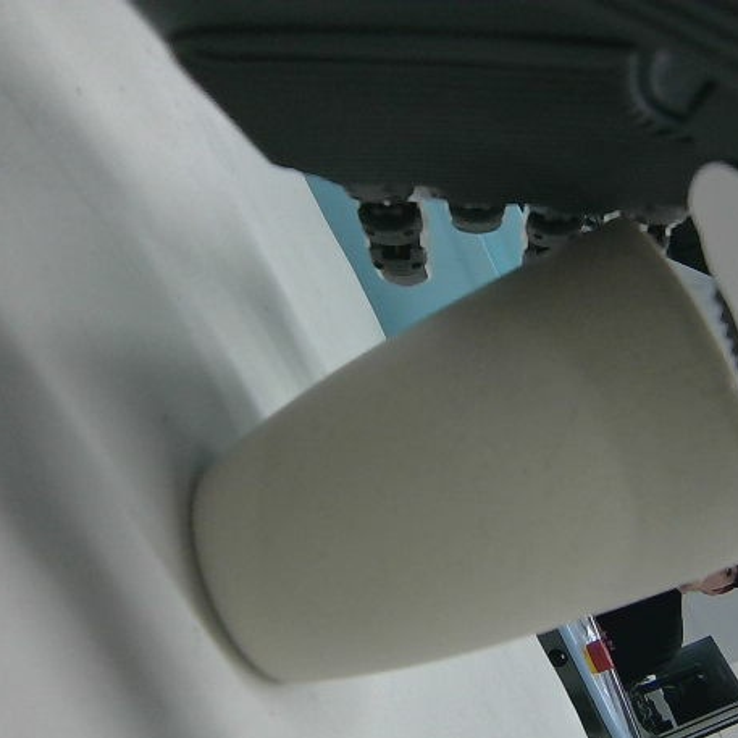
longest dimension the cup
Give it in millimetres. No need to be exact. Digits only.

85

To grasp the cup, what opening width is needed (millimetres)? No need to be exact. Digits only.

50

